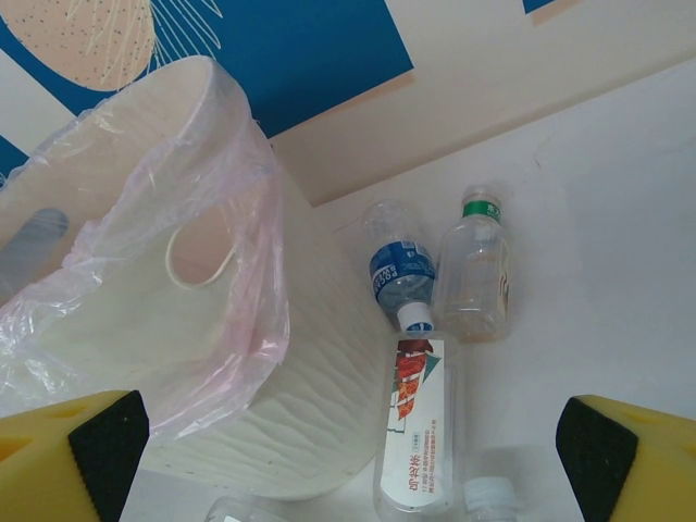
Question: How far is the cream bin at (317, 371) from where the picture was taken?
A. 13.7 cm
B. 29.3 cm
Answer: B

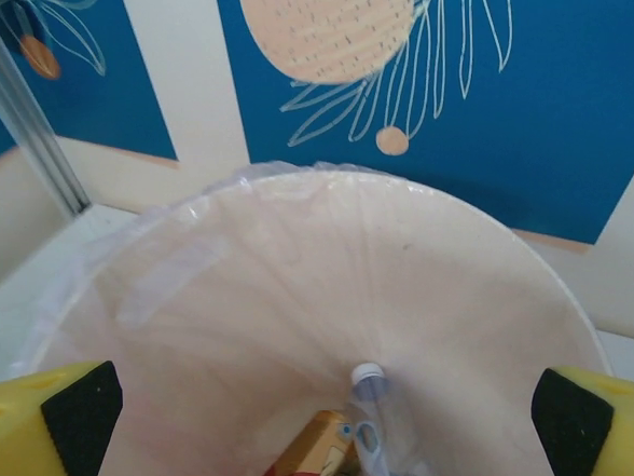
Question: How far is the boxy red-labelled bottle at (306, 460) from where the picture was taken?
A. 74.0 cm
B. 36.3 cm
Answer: B

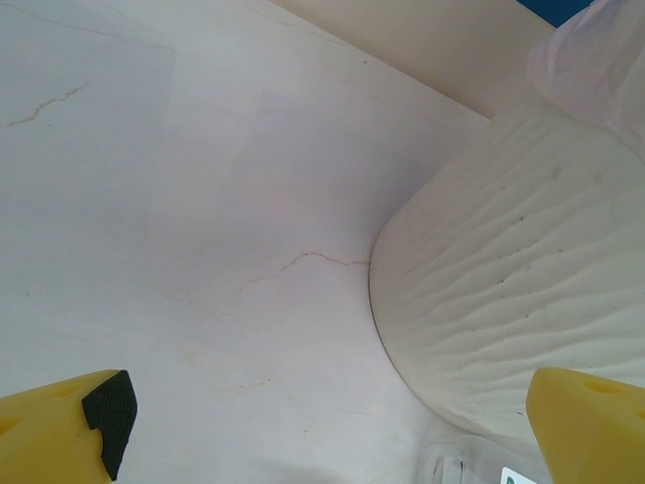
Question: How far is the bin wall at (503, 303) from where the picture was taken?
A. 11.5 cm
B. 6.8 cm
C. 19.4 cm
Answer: C

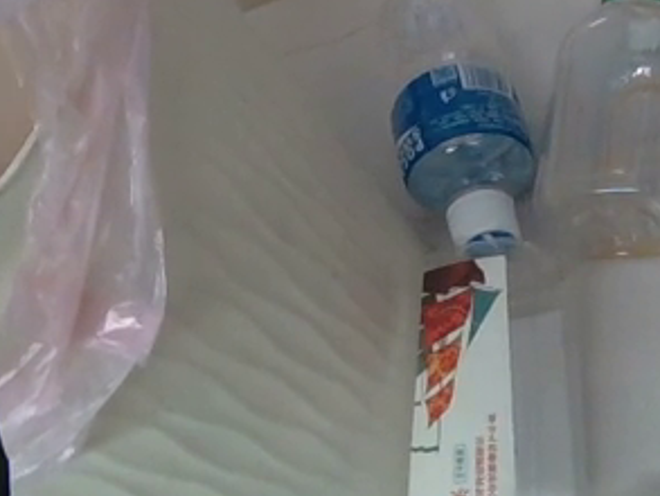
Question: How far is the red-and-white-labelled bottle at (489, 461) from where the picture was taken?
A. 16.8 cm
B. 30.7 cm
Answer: B

